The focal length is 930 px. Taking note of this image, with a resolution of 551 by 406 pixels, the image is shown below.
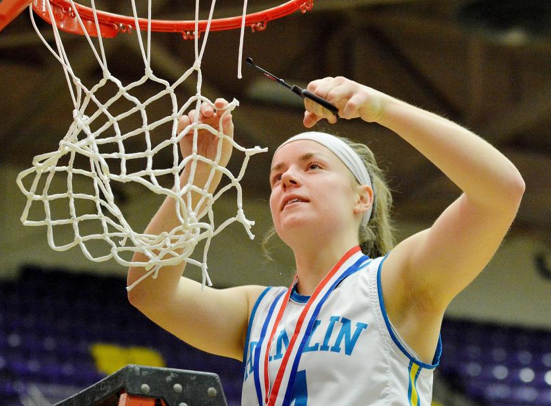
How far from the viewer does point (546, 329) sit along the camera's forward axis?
12.3 metres

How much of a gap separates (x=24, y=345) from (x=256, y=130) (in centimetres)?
348

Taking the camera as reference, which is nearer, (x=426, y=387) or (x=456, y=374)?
(x=426, y=387)

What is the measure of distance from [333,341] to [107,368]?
6499 millimetres

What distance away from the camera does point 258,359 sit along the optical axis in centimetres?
249

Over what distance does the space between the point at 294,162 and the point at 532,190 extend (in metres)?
9.45

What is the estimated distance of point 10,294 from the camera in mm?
9392

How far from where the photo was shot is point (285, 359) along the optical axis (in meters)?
2.37

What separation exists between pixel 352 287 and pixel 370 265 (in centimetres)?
9

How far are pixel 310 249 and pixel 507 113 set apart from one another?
8009 mm

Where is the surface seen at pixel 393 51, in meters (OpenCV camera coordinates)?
(1.32, -1.70, 10.41)

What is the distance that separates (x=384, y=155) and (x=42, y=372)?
16.3 feet

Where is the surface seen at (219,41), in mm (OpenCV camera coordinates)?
(-605, -1730, 9945)

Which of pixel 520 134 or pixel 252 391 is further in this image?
pixel 520 134

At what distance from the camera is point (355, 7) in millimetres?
9974

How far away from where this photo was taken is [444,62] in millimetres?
10519

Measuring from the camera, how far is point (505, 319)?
1226 centimetres

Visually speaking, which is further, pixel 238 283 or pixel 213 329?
pixel 238 283

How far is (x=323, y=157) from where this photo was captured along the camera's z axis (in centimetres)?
264

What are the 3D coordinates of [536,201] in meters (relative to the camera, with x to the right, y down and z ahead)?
(3.33, -0.02, 11.88)

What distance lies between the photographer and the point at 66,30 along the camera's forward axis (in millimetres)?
2703
